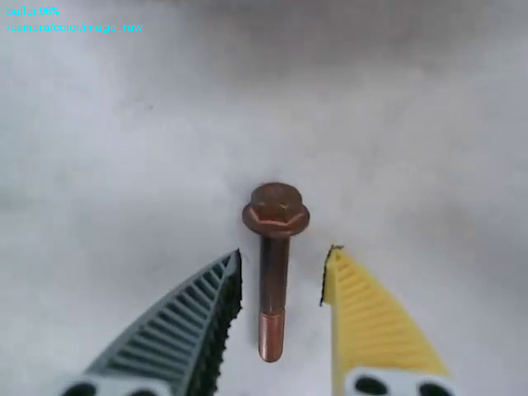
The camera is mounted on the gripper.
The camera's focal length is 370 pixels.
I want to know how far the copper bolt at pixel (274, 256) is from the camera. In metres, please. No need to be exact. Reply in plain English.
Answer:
0.12 metres from the camera.
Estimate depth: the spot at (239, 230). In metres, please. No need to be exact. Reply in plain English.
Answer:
Looks like 0.13 metres.
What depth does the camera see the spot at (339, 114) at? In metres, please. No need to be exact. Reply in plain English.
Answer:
It's 0.11 metres away.
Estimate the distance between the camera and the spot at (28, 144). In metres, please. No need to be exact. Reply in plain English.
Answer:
The spot at (28, 144) sits about 0.12 metres away.
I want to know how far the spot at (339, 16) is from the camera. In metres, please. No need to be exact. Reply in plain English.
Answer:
I'd say 0.10 metres.
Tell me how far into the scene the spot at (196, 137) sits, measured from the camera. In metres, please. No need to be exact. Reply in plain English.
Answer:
About 0.12 metres.
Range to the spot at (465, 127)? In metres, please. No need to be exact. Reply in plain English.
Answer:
Maybe 0.11 metres.
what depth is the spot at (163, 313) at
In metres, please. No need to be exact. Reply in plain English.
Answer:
About 0.10 metres from the camera.
